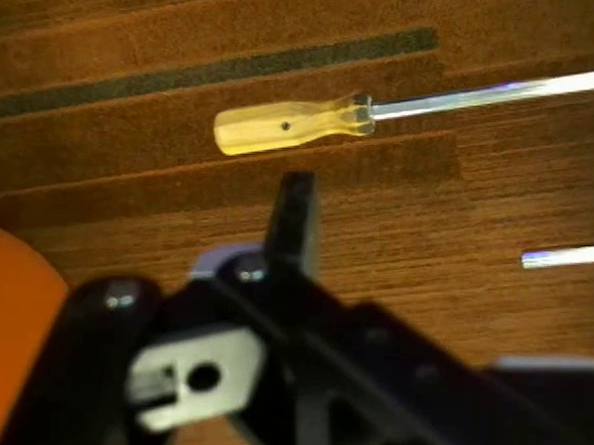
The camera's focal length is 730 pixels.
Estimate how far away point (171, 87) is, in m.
1.521
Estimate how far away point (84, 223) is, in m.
1.699
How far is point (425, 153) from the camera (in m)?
1.509
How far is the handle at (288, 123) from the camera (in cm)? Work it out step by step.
Real size ≈ 12.0 cm
Endpoints: (215, 134), (370, 112)
Apparent size = √((370 - 215)² + (134 - 112)²) = 157 px
Distance from the camera = focal length · real size / apparent size = 730 · 12.0 / 157 = 55.8 cm
